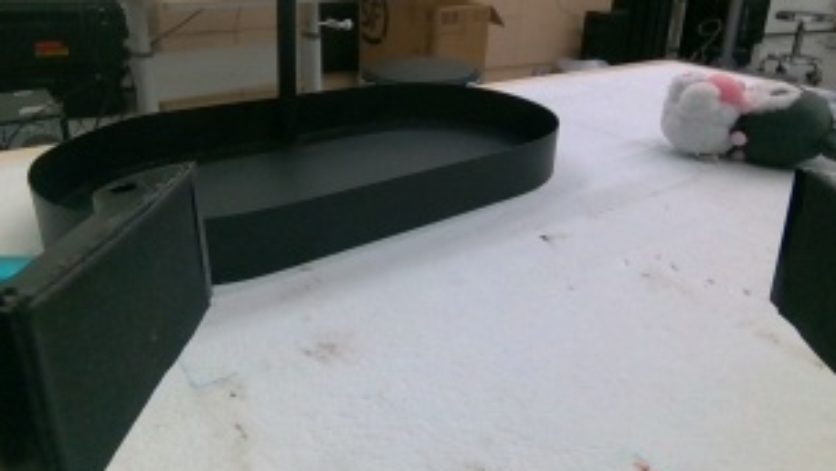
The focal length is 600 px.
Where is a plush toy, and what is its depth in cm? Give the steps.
Location: (766, 121)
Opposite edges: (775, 166), (786, 82)
Size in the image = √((786 - 775)² + (166 - 82)²) = 85 px
Physical size ≈ 5.5 cm
Distance = focal length · physical size / size in the image = 600 · 5.5 / 85 = 38.8 cm
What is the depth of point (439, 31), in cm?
236.5
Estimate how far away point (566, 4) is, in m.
3.486
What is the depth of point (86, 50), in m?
2.459
